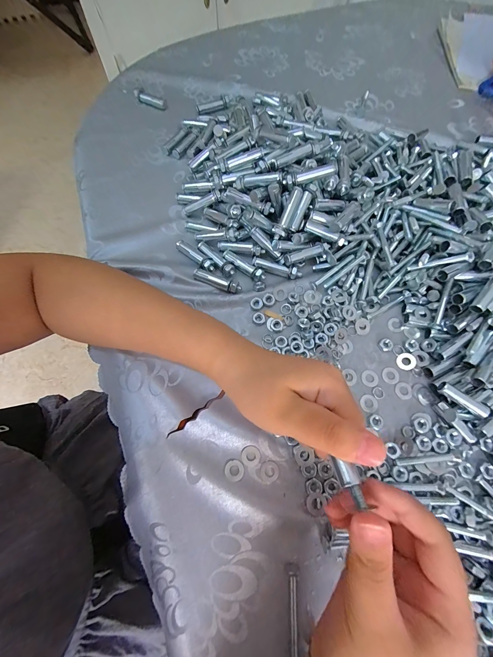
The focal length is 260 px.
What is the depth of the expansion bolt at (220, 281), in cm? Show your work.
Edge pixels: (193, 273), (240, 291)
Real size: about 5.5 cm
Size in the image = sqrt((240 - 193)^2 + (291 - 273)^2) = 50 px
Depth = focal length * real size / size in the image = 260 * 5.5 / 50 = 28.6 cm
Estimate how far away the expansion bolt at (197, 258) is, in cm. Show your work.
Edge pixels: (176, 242), (214, 270)
Real size: about 5.3 cm
Size in the image = sqrt((214 - 176)^2 + (270 - 242)^2) = 47 px
Depth = focal length * real size / size in the image = 260 * 5.3 / 47 = 29.3 cm
